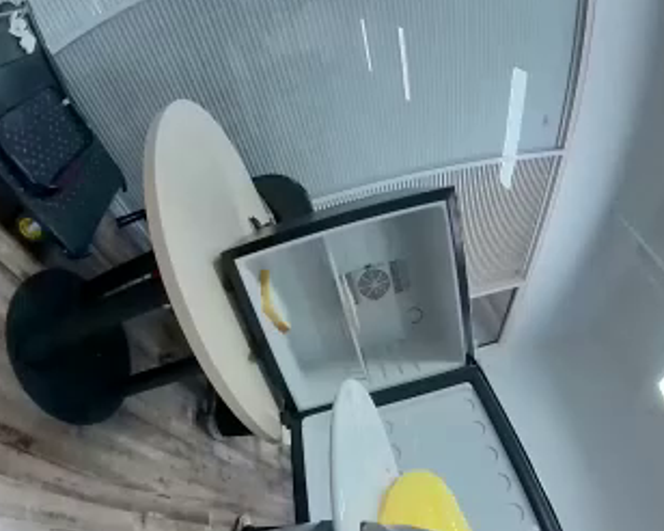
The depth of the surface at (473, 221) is 79.4 inches.
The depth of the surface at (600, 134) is 66.1 inches.
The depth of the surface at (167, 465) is 43.8 inches.
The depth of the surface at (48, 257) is 36.4 inches.
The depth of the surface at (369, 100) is 57.5 inches.
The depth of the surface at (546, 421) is 98.8 inches.
